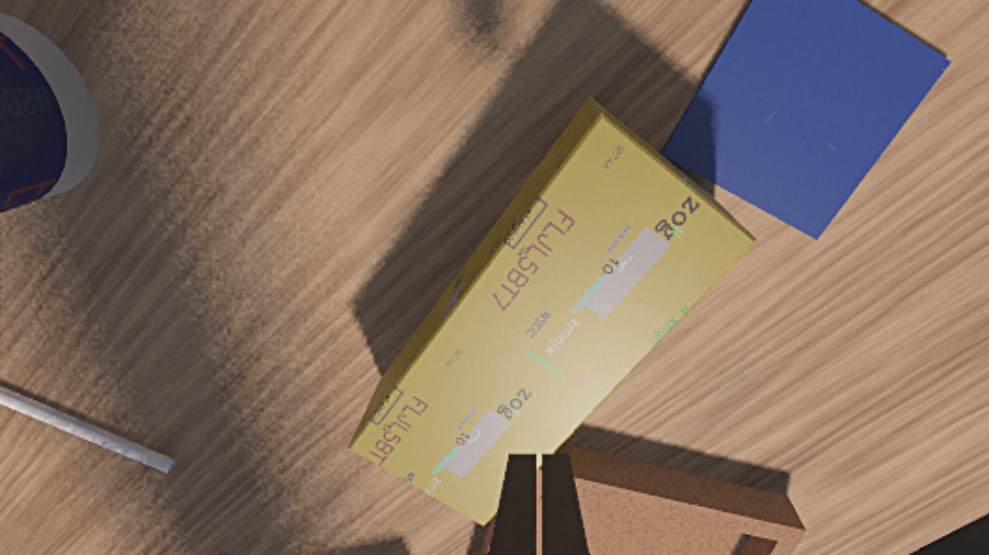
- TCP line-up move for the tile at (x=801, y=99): 8 centimetres right, 6 centimetres up.
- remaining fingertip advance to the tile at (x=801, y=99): 10 centimetres.
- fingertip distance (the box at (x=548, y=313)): 6 centimetres.
